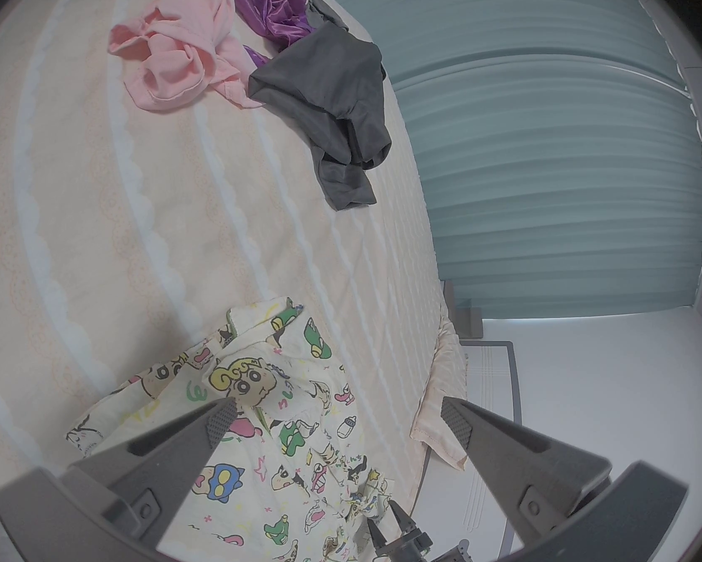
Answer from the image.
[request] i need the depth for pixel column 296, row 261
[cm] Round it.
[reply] Roughly 24 cm.
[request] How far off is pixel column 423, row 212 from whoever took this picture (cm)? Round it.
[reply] 102 cm from the camera.
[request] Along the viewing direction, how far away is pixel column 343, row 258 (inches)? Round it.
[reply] Estimated at 13 in.
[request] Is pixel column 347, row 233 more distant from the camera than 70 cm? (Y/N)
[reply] N.
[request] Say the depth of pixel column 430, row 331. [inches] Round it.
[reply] 35 in, roughly.
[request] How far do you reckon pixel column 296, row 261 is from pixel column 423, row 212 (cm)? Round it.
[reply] ~94 cm
